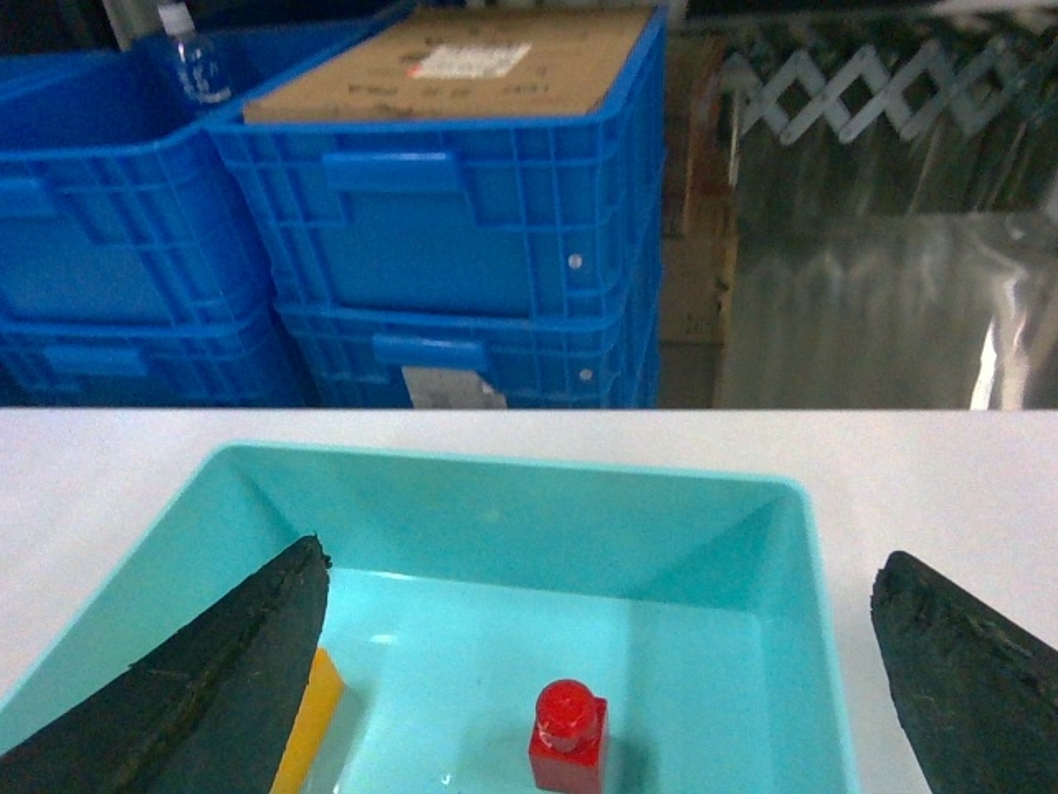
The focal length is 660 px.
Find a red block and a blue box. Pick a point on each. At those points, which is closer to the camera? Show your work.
Red block: at (567, 745), depth ≈ 27.7 cm
Blue box: at (493, 578), depth ≈ 39.4 cm
Depths: 27.7 < 39.4
Closer: red block
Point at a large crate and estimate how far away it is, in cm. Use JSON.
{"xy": [493, 215], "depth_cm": 49.1}
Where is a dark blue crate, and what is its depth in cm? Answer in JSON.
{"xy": [243, 363], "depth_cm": 60.2}
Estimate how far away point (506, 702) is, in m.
0.342
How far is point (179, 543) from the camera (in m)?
0.336
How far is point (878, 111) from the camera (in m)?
1.215
